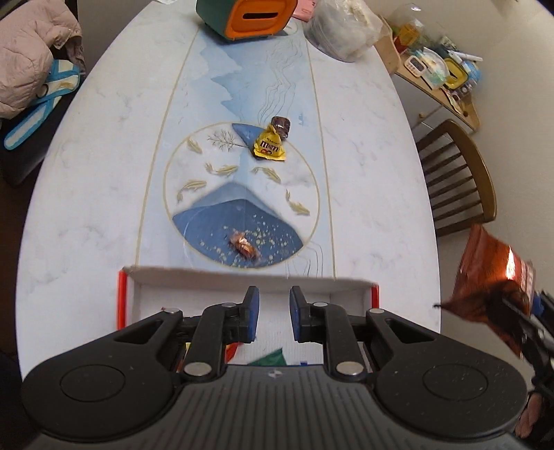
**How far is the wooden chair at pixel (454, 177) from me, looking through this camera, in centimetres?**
About 91.6 cm from the camera.

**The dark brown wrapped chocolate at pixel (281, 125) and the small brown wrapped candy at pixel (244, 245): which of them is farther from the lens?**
The dark brown wrapped chocolate is further away.

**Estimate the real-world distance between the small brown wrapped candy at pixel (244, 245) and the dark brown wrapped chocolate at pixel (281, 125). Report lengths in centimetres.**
About 21.6 cm, straight-line.

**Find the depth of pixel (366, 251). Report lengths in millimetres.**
Approximately 437 mm.

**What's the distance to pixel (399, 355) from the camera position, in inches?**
Looks like 2.4 in.

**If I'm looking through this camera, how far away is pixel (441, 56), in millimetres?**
Close to 737 mm.

